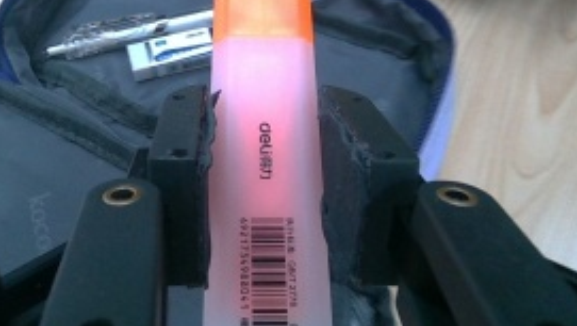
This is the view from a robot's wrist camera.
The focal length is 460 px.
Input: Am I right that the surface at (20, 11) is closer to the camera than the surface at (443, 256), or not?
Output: No
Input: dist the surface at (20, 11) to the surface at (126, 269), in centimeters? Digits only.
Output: 20.9
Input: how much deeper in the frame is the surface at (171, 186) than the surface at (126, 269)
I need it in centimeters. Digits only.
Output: 2.0
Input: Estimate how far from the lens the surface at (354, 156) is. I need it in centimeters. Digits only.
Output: 8.6
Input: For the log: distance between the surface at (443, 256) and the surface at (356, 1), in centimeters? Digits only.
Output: 20.6
